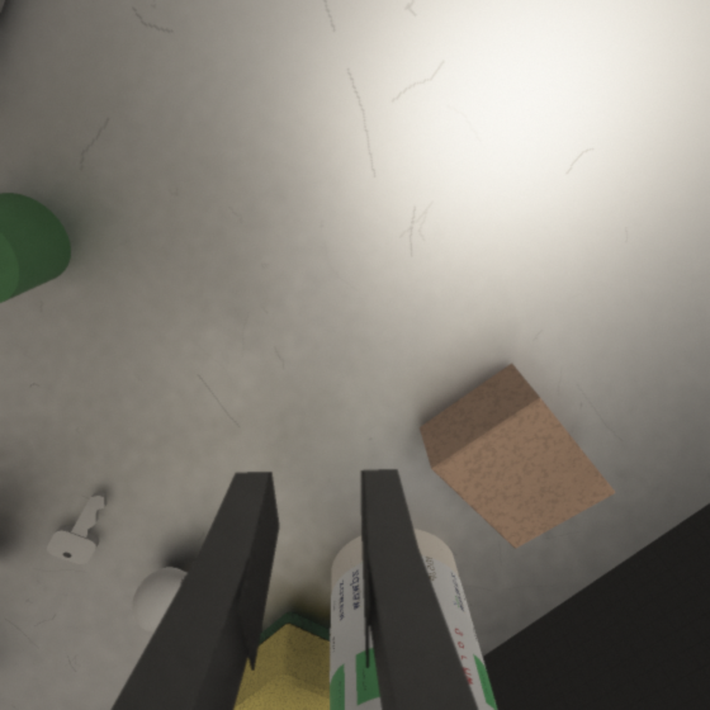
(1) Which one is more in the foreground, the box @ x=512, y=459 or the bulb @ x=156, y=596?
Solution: box
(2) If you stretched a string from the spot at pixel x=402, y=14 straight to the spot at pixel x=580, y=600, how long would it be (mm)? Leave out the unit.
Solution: 654
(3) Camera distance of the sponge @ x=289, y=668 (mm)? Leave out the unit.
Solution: 206
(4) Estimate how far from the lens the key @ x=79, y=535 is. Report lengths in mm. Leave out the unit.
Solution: 195
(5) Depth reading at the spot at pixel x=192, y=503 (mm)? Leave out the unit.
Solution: 192
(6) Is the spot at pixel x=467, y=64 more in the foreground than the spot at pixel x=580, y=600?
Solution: Yes
